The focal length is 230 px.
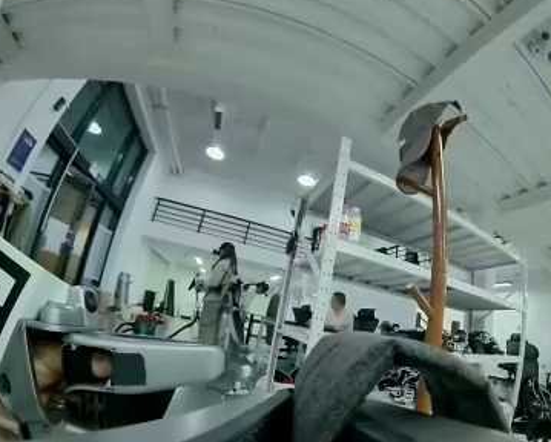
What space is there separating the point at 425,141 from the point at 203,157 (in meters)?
6.254

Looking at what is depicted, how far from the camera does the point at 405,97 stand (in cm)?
165.4

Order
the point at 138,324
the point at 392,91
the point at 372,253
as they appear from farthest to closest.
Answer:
the point at 138,324 > the point at 392,91 > the point at 372,253

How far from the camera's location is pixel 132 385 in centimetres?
10.2

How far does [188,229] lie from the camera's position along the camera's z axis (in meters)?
5.955

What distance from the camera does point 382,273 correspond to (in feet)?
4.075

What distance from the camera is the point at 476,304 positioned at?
4.396 ft

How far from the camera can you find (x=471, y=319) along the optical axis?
169.2cm

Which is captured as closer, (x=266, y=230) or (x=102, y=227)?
(x=102, y=227)

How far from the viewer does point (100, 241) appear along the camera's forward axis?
466.9 cm

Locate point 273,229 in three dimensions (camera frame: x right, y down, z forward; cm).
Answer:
(-4.2, 21.7, 612.0)

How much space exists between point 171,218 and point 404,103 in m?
5.821

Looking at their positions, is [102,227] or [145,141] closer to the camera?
[102,227]

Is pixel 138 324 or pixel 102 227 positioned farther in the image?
pixel 102 227

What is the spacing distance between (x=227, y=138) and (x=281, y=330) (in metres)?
4.934

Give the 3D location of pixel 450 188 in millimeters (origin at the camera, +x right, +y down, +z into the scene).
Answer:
(2075, -492, 2392)

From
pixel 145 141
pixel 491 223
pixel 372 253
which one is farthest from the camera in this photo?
pixel 145 141

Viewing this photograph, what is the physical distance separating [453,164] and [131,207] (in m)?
6.254

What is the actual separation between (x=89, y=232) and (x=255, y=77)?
464.0 centimetres

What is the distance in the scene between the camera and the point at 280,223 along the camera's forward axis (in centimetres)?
618.3

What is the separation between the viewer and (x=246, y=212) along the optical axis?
6254 millimetres

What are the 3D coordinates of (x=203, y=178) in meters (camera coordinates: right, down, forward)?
(-2.002, -1.206, 6.519)

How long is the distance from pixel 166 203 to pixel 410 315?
641.4 cm
